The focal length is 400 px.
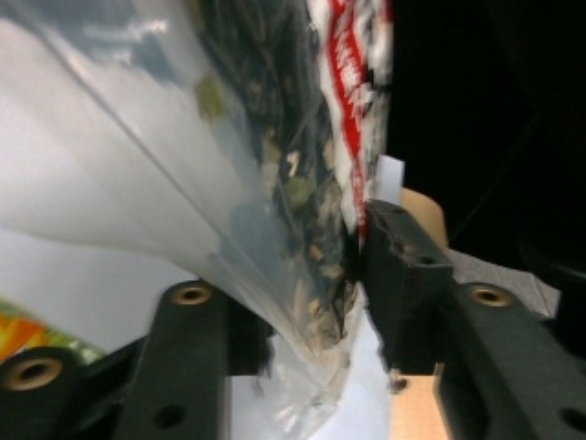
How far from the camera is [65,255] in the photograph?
205mm

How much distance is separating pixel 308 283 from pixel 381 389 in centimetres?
13.7

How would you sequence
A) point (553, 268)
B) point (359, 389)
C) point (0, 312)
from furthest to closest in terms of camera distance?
point (553, 268), point (359, 389), point (0, 312)

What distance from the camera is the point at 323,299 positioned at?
0.090 meters

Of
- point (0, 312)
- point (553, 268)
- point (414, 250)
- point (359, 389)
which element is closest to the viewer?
point (414, 250)

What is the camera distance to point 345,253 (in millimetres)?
92

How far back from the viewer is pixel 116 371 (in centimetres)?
6.2

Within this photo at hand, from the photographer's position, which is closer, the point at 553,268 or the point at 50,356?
the point at 50,356

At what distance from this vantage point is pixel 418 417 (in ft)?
0.699

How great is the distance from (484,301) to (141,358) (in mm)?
59

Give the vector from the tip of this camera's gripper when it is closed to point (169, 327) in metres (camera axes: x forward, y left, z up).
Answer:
(-0.047, 0.027, -0.010)

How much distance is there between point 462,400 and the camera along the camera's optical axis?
6.5cm

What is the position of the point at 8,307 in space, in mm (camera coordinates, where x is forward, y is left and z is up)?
(159, 117, -36)

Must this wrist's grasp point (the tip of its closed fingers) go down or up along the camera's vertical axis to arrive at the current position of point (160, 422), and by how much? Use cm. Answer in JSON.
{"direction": "down", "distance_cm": 1.8}

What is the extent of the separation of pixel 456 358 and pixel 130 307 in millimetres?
165

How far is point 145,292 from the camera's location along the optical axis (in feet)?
0.658

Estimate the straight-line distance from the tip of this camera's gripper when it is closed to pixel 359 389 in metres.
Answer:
0.111

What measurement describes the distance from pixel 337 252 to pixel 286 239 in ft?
0.053

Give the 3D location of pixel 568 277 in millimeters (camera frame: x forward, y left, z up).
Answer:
(308, -210, -44)

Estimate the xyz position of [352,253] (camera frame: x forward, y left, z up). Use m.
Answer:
(0.094, -0.014, -0.008)

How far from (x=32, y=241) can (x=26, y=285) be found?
0.034m

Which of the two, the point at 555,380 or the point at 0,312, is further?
the point at 0,312

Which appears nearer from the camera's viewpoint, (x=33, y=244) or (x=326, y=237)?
(x=326, y=237)

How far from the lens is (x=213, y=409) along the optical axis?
5.0cm

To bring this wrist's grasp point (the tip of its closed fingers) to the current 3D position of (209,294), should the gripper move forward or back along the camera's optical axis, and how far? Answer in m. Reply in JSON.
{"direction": "back", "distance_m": 0.037}

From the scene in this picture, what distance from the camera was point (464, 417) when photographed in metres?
0.064
